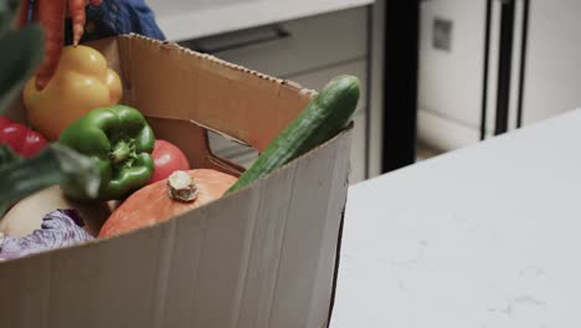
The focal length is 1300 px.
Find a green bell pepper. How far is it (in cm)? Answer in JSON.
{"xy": [112, 150], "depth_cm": 129.4}
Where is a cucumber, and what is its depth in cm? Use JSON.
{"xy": [307, 129], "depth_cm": 104.5}
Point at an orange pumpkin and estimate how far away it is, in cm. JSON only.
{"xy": [166, 200], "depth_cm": 112.6}
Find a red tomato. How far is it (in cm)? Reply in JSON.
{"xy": [166, 160], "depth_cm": 130.9}
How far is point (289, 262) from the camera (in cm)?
102.6
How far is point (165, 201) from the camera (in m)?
1.126
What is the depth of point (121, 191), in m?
1.258
